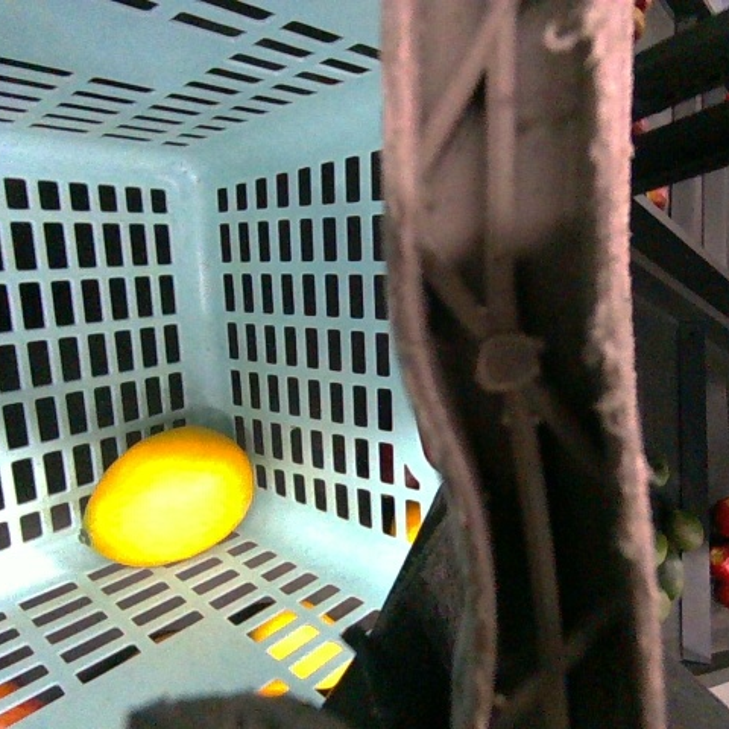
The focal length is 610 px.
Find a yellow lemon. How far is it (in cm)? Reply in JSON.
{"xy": [167, 492], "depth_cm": 28.6}
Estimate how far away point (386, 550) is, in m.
0.30
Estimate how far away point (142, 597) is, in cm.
27.8
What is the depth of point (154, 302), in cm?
31.5
